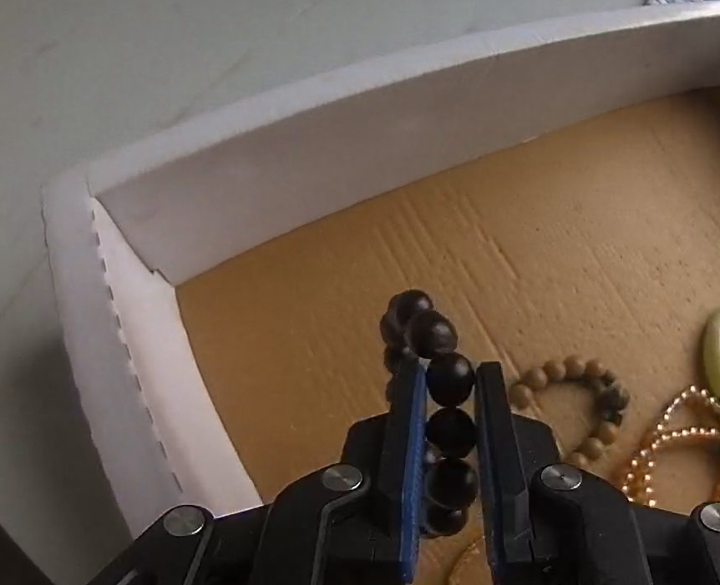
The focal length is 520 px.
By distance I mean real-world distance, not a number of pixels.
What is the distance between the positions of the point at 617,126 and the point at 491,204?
0.387ft

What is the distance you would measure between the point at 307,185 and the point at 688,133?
0.902 ft

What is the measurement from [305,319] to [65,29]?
0.302m

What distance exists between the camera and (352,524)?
75 mm

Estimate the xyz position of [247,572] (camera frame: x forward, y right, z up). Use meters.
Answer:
(0.068, -0.018, -0.042)

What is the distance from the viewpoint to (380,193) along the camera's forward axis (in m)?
0.265

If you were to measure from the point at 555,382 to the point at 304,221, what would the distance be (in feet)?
0.484

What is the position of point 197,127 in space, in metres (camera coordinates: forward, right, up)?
(0.168, -0.058, 0.056)

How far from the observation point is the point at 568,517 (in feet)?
0.220

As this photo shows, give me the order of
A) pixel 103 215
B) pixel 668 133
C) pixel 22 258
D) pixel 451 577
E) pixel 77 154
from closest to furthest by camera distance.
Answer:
1. pixel 103 215
2. pixel 451 577
3. pixel 22 258
4. pixel 77 154
5. pixel 668 133

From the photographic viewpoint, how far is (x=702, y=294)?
0.841 ft

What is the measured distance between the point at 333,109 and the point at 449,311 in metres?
0.115

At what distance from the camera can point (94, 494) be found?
0.211m

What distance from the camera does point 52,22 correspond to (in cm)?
31.6

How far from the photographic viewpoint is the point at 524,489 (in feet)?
0.240

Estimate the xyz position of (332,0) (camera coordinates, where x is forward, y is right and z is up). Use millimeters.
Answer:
(332, -27, 210)

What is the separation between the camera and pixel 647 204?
27.6cm

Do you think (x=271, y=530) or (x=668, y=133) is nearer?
(x=271, y=530)

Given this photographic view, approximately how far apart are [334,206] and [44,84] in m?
0.238

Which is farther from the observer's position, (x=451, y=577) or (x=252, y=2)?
(x=252, y=2)

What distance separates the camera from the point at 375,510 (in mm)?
77

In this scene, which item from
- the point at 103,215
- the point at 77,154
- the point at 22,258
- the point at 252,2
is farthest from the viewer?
the point at 252,2

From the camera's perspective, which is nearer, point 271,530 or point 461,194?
point 271,530
